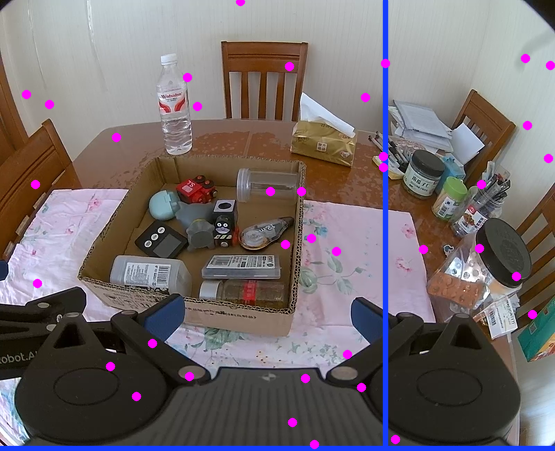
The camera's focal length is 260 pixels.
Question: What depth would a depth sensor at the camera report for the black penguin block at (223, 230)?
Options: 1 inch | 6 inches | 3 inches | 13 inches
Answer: 13 inches

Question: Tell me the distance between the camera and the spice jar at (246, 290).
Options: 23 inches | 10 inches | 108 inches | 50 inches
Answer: 10 inches

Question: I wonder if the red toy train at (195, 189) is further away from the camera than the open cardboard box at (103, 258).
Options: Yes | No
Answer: Yes

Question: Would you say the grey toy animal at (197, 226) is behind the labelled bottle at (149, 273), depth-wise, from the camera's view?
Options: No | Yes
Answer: Yes

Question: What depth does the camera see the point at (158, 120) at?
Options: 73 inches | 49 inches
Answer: 49 inches

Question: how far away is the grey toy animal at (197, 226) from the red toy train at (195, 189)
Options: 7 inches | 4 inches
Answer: 4 inches

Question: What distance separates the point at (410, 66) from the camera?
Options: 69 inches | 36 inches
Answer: 36 inches

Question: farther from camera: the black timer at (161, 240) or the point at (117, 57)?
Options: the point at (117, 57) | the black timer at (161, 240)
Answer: the point at (117, 57)

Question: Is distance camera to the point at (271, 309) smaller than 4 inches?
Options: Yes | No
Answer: No

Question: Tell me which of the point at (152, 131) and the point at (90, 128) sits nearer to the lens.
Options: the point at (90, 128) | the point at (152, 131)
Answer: the point at (152, 131)

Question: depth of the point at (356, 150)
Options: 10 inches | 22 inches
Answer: 22 inches

